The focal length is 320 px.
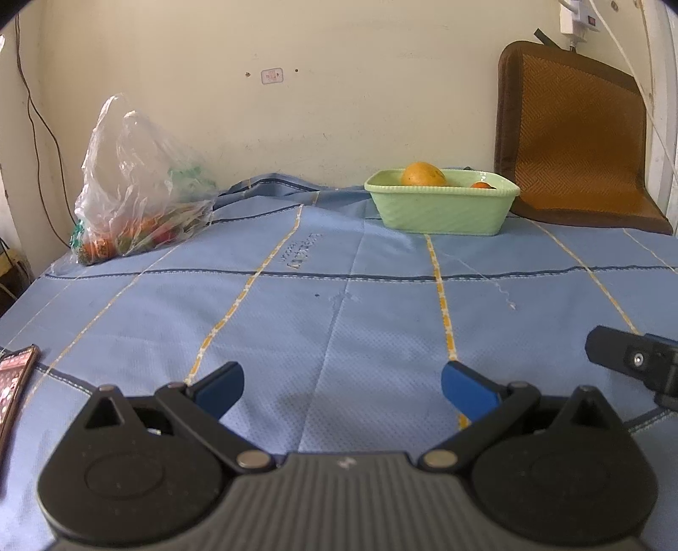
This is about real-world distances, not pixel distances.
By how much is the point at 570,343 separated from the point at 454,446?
0.161m

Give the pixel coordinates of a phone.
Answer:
(15, 382)

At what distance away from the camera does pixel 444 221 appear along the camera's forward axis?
320 mm

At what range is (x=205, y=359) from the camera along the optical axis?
7.45 inches

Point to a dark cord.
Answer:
[34,139]

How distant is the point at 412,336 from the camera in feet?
0.643

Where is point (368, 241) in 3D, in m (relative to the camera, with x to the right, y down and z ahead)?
(0.023, -0.052, 0.323)

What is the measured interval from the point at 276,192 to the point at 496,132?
0.373 m

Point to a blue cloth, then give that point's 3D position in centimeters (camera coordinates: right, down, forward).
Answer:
[339,331], at (-0.5, 2.6, 20.7)

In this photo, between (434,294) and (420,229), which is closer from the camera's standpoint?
(434,294)

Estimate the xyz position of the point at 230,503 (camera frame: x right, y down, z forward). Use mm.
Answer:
(-21, 38, 45)

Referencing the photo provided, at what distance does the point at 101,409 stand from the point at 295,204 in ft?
1.269

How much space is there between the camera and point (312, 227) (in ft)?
1.223

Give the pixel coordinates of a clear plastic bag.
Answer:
(136, 187)

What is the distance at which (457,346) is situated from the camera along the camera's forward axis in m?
0.183

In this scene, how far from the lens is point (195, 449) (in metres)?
0.059

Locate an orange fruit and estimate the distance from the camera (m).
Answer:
(423, 175), 0.390 m

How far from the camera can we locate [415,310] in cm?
21.7

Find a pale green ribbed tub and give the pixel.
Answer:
(443, 210)

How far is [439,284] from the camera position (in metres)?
0.243

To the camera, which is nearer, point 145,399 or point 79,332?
point 145,399

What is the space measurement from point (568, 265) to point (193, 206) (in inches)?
19.03

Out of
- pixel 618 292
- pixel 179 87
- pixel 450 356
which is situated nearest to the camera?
pixel 450 356
